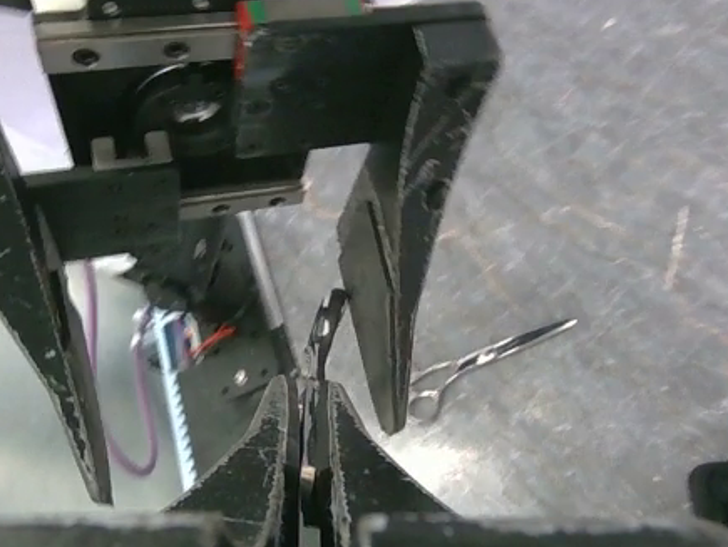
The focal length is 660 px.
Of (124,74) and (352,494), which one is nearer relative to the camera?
(352,494)

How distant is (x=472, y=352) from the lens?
52.3 centimetres

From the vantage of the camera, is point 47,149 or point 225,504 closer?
point 225,504

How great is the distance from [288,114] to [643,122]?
46.7cm

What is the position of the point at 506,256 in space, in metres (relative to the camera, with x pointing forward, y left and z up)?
(0.548, -0.116, 0.013)

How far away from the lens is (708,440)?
44.2cm

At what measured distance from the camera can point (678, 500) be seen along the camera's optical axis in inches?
16.99

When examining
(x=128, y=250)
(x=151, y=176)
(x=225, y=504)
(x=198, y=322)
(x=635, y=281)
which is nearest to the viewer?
(x=225, y=504)

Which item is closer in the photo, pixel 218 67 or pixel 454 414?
pixel 218 67

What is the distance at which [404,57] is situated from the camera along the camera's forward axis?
0.164 m

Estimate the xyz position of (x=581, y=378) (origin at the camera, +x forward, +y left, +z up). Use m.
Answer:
(0.486, -0.159, -0.078)

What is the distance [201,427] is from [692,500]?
382mm

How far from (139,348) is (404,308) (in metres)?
0.500

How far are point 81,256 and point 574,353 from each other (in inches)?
15.25

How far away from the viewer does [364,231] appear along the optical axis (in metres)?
0.207

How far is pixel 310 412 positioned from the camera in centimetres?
12.3

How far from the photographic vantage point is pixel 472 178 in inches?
23.29

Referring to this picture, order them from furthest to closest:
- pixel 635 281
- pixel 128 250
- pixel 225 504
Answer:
pixel 635 281, pixel 128 250, pixel 225 504

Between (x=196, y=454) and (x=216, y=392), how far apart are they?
57 mm

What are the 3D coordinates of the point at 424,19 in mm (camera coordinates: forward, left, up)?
(157, -14, 59)

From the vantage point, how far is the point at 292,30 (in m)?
0.147

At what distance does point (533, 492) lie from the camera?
0.463 metres

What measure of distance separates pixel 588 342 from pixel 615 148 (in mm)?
171
